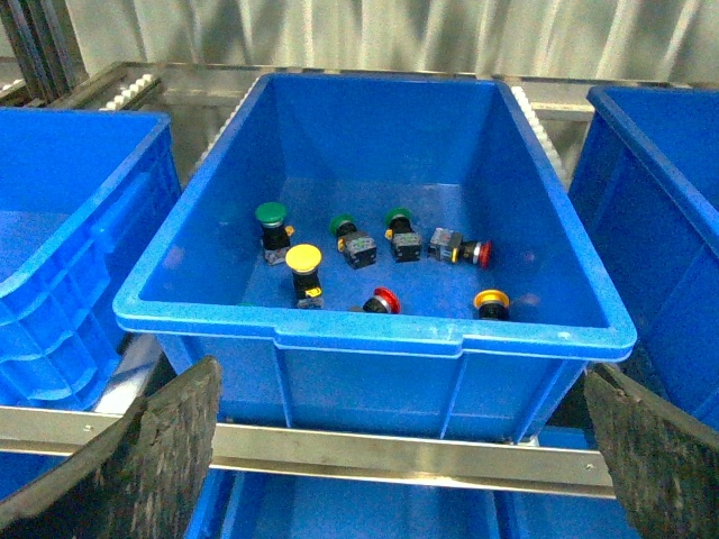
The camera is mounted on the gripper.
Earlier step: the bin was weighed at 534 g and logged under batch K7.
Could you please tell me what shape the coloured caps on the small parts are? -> The coloured caps are round.
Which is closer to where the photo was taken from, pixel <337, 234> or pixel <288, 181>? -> Pixel <337, 234> is closest.
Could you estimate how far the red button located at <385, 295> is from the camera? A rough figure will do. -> About 50 centimetres.
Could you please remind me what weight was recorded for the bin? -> The recorded weight was 534 g.
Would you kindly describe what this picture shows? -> A blue plastic bin on a metal rack holds several small black parts with green, yellow, red and orange caps, with other blue bins on either side and dark gripper fingers at the lower corners.
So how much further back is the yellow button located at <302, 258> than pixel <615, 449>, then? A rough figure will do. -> Roughly 42 centimetres farther from the camera.
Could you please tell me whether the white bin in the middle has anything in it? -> The bin in the middle is actually blue, not white, and it has several small parts in it.
